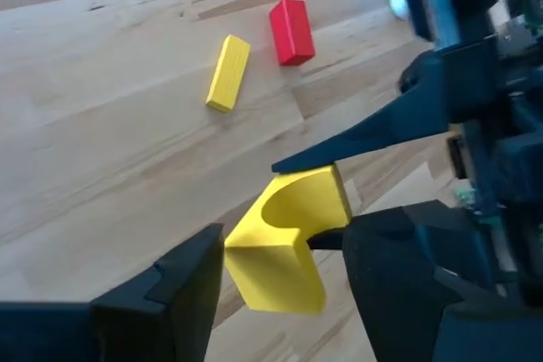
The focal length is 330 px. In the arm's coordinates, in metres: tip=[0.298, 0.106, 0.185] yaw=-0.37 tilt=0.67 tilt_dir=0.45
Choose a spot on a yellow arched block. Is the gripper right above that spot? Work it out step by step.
Yellow arched block: pixel (286, 241)
Going straight down, the gripper lands at: (289, 241)
Offset right in the image ≈ -0.001 m
Offset up in the image ≈ 0.001 m
Image right, in the arm's axes = (cos(yaw), sin(yaw)) = (cos(-0.37), sin(-0.37)) = (0.932, -0.362)
Image up, in the arm's axes = (-sin(yaw), cos(yaw)) = (0.362, 0.932)
Move = offset right × image right + offset up × image up = -0.001 × (0.932, -0.362) + 0.001 × (0.362, 0.932) = (-0.001, 0.001) m
New position = tip + move = (0.298, 0.106) + (-0.001, 0.001) = (0.297, 0.107) m
Length of the move = √((-0.001)² + 0.001²) = 0.001 m
Lined up (within 0.02 m)? 0.001 < 0.02, so yes
